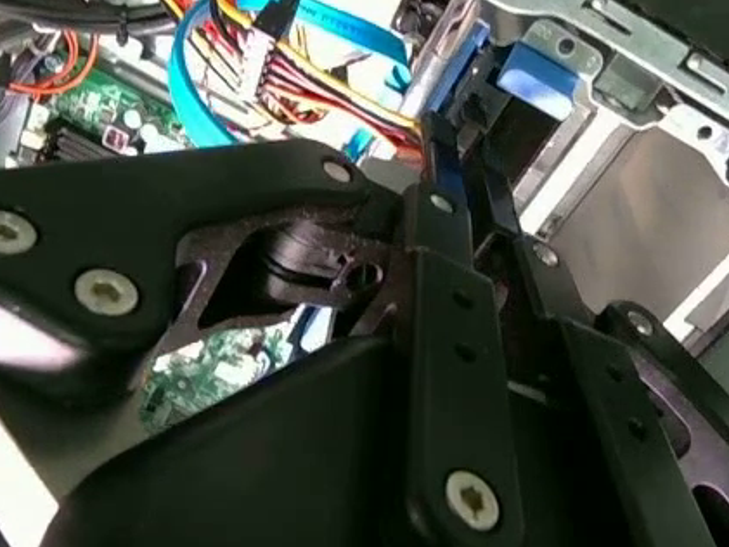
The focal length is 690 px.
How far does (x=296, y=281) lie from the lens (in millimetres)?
112

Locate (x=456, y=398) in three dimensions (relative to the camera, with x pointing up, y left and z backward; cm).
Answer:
(-1.4, -1.0, -7.7)

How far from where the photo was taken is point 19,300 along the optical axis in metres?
0.067

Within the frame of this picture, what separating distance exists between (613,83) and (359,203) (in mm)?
74

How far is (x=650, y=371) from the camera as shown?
110mm

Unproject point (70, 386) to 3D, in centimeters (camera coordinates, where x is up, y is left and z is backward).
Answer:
(-1.1, 2.9, -7.0)

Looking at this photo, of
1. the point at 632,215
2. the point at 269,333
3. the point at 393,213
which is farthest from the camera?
the point at 269,333

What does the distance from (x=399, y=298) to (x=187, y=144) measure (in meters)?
0.253

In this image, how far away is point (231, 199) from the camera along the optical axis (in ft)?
0.305

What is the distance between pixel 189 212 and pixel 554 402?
0.055 metres

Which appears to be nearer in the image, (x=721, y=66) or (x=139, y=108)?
(x=721, y=66)

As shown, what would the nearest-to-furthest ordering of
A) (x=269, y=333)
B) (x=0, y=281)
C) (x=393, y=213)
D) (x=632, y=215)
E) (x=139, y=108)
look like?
(x=0, y=281) < (x=393, y=213) < (x=632, y=215) < (x=139, y=108) < (x=269, y=333)

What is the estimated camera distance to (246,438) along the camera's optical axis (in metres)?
0.072

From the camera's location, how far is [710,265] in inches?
6.11

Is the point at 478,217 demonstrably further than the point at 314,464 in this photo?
Yes

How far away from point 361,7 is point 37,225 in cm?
23.7

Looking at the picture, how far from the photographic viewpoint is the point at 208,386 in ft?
1.344

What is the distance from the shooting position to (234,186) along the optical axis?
9.6 centimetres

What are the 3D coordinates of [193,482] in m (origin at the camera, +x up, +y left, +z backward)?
(-0.019, 0.016, -0.066)

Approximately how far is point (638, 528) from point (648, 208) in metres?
0.198

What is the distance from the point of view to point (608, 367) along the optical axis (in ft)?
0.316

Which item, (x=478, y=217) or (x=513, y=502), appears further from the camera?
(x=478, y=217)

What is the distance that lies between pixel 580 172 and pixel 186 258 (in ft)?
0.856
